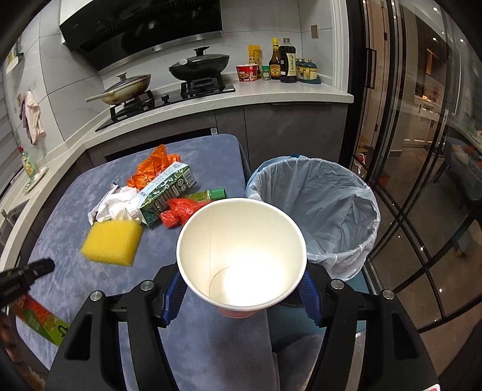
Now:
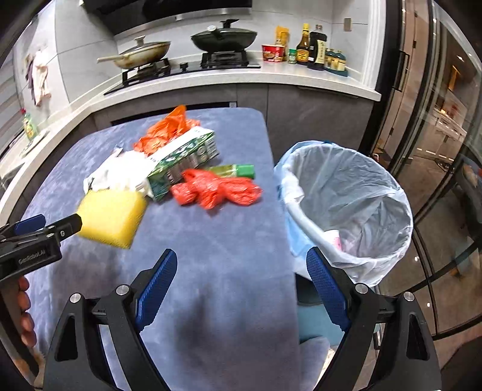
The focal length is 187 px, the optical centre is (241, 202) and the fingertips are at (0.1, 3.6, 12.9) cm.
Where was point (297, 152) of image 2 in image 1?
[264, 170]
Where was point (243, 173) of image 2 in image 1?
[216, 196]
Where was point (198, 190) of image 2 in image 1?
[180, 214]
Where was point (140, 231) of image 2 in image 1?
[139, 251]
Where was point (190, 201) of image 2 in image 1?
[175, 224]
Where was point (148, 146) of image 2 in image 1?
[138, 181]
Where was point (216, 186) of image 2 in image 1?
[192, 210]
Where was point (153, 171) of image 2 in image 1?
[144, 203]
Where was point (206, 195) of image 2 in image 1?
[186, 218]
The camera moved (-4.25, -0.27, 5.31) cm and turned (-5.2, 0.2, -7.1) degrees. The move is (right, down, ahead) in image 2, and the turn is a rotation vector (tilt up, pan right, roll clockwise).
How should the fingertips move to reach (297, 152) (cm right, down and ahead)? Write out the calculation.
Match in image 1: (264, 170)
Lens distortion: too large to triangulate
Depth ≈ 30.0 cm
Right of the camera ≈ 9.5 cm
Down from the camera ≈ -8.6 cm
Offset = (right, down, depth) - fingertips = (9.5, -8.6, 30.0) - (0.1, 3.6, 12.9) = (9.4, -12.2, 17.1) cm
If I closed now, would that point be between the fingertips? no
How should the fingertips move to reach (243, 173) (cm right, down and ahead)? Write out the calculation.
Match in image 1: (216, 196)
Lens distortion: small
With the camera's turn undone = (216, 196) rotated by (5.2, -0.2, 7.1) degrees = (217, 176)
Parallax in x = 217 - 243 = -26 px
Pixels from centre = 217 - 241 = -24 px
Depth = (focal length * move right - pixels from centre * move ahead) / parallax = (187 * (-4.25) - (-24) * 5.31) / (-26) = (-794.75 - (-127.44)) / (-26) = -667.31 / (-26) = 25.7 cm
Right of the camera = (x - centre x) * depth / focal length = (243 - 241) * 25.7 / 187 = 0.3 cm
Down from the camera = (y - centre y) * depth / focal length = (173 - 202) * 25.7 / 187 = -4.0 cm
Offset = (right, down, depth) - fingertips = (0.3, -4.0, 25.7) - (0.1, 3.6, 12.9) = (0.2, -7.6, 12.8) cm
If I closed now, would that point be between the fingertips? no
